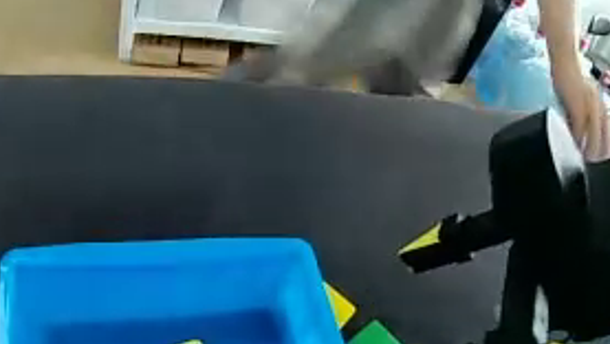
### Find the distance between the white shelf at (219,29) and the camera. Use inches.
56.5 inches

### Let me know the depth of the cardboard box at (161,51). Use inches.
55.4 inches

